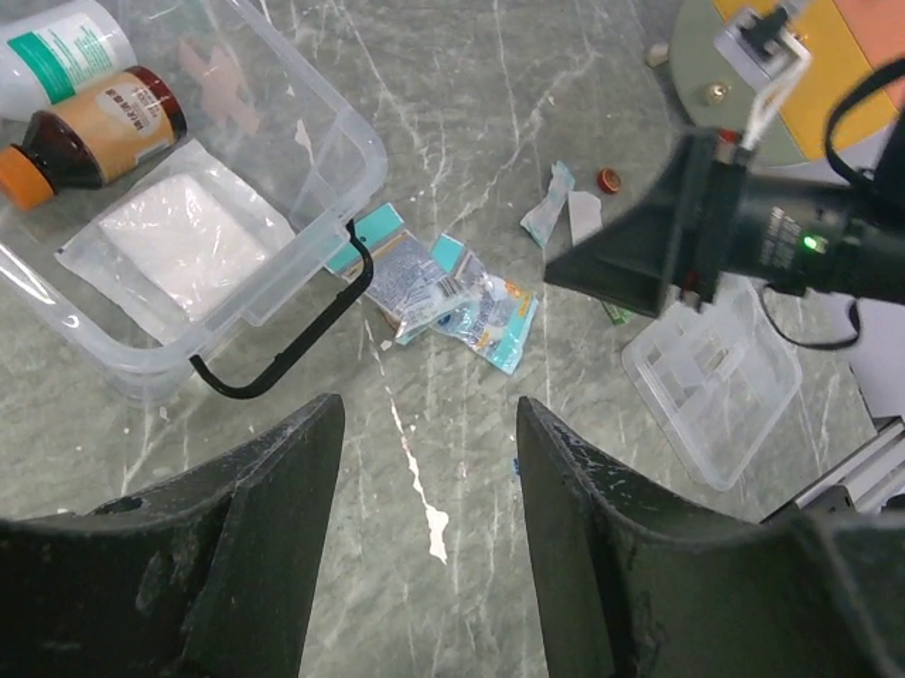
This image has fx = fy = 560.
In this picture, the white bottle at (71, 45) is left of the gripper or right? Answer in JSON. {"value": "left"}
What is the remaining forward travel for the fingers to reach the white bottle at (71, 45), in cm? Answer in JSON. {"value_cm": 22.6}
